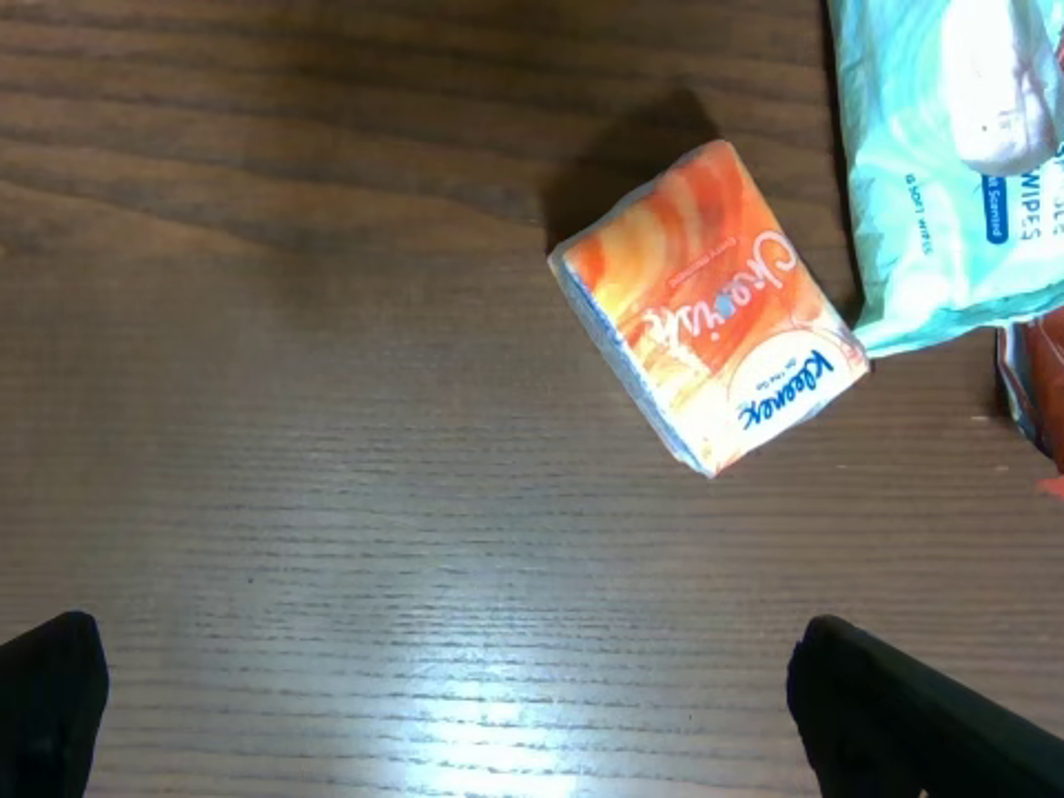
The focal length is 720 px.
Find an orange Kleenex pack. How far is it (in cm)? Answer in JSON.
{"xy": [730, 346], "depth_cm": 18.1}
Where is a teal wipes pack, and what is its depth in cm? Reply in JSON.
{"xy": [985, 247], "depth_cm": 18.0}
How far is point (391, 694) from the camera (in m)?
0.226
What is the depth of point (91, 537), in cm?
21.7
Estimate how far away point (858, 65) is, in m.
0.185
